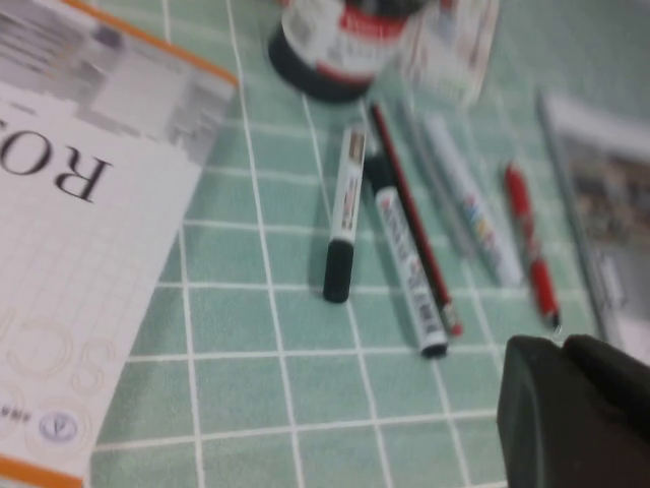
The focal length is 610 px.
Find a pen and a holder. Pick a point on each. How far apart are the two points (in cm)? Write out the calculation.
Pen: pixel (342, 208), depth ≈ 39.1 cm
Holder: pixel (334, 42), depth ≈ 41.1 cm
Difference in the image plane ≈ 11.2 cm
Depth difference = 41.1 − 39.1 = 2.0 cm
Total distance = √(difference in the image plane² + depth difference²) = √(11.2² + 2.0²) = 11.4 cm
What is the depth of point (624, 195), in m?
0.55
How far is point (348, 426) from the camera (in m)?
0.32
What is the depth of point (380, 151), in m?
0.44
